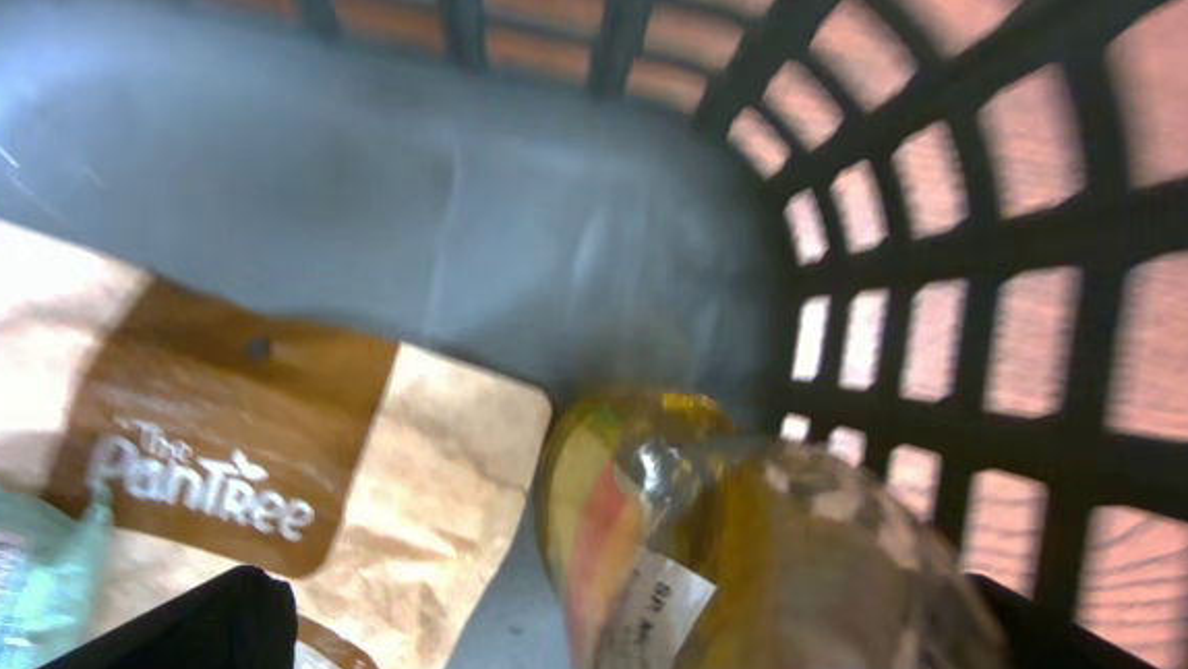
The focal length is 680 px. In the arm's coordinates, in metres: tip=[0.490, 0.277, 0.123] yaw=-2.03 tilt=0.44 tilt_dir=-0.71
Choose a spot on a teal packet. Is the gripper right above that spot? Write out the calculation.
Teal packet: at (17, 551)
Where the gripper would land: (560, 486)
Offset right in the picture ≈ -0.119 m
Offset up in the picture ≈ -0.008 m
Picture right, in the arm's axes = (cos(yaw), sin(yaw)) = (cos(-2.03), sin(-2.03)) = (-0.443, -0.896)
Picture up, in the arm's axes = (-sin(yaw), cos(yaw)) = (0.896, -0.443)
Move = offset right × picture right + offset up × picture up = -0.119 × (-0.443, -0.896) + (-0.008) × (0.896, -0.443) = (0.046, 0.110) m
Goal = tip + move = (0.490, 0.277) + (0.046, 0.110) = (0.536, 0.387) m
Length of the move = √(0.046² + 0.110²) = 0.119 m
Lined up (within 0.02 m)? 0.119 ≥ 0.02, so no
